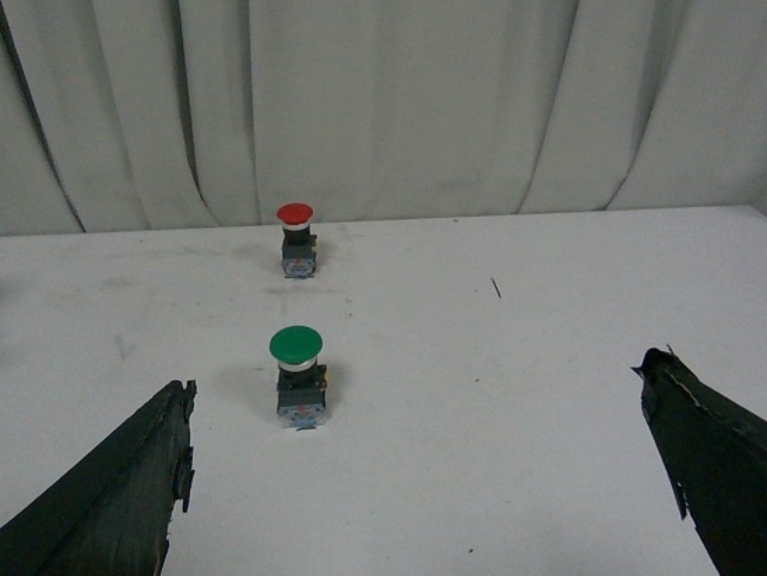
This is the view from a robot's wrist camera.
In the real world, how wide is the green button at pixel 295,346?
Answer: 37 mm
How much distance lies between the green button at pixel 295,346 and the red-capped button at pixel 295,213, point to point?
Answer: 214 mm
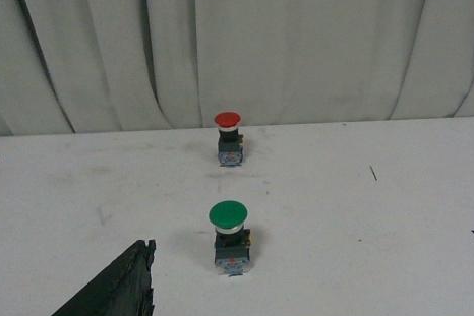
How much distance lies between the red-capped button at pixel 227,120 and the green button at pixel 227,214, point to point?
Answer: 210 mm
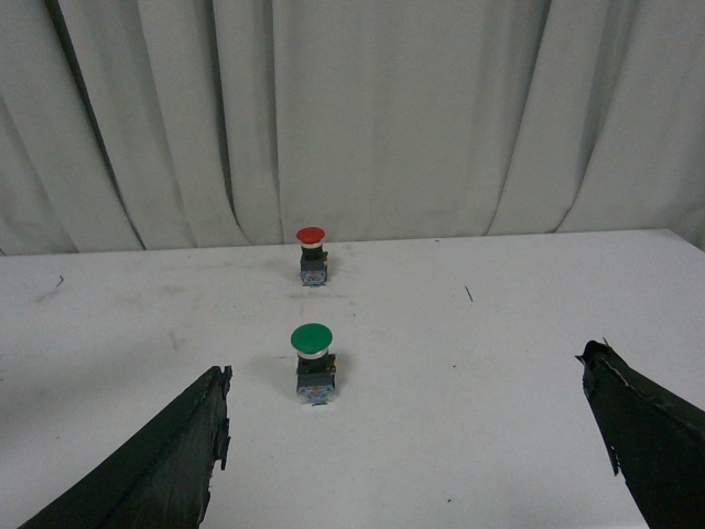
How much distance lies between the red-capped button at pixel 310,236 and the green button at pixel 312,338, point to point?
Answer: 210 mm
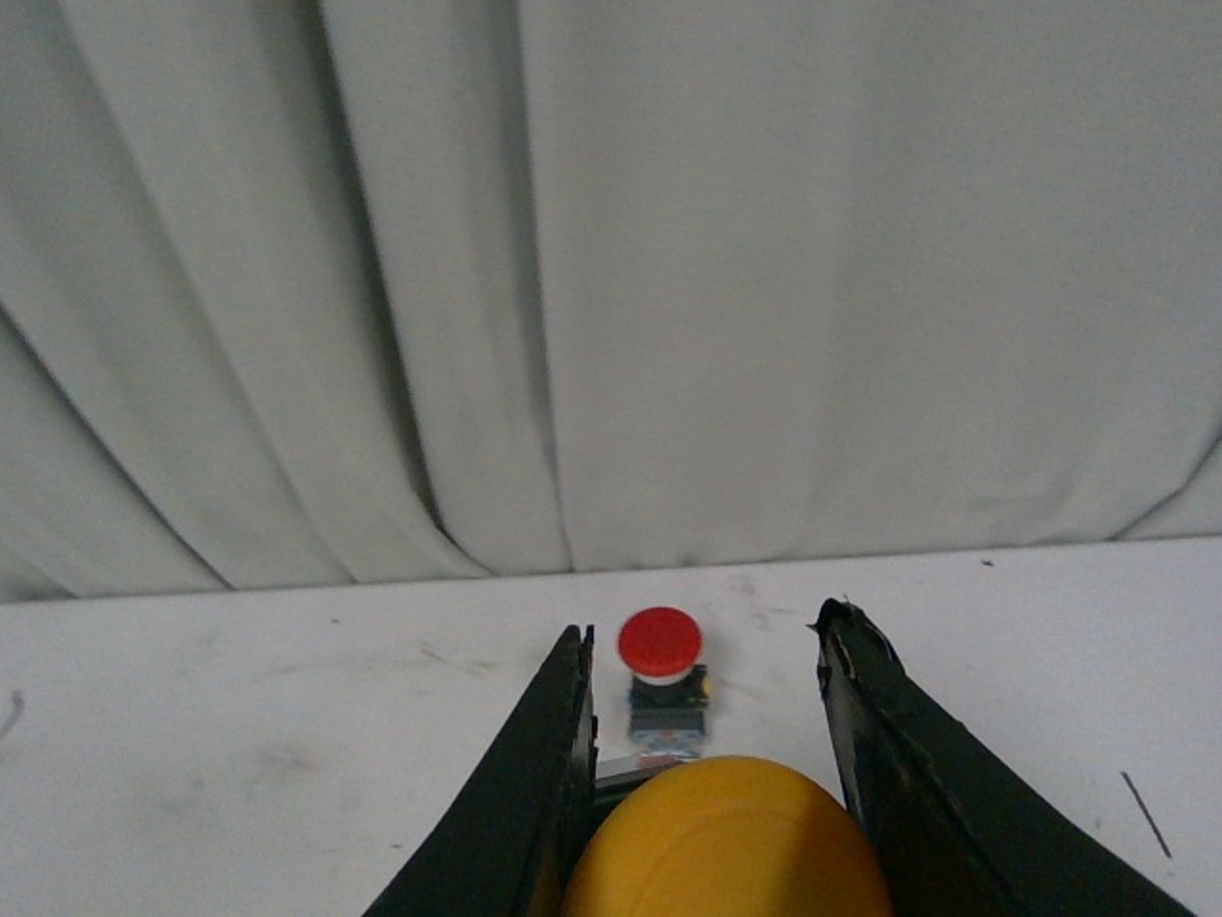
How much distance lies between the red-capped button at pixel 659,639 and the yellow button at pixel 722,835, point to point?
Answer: 267 mm
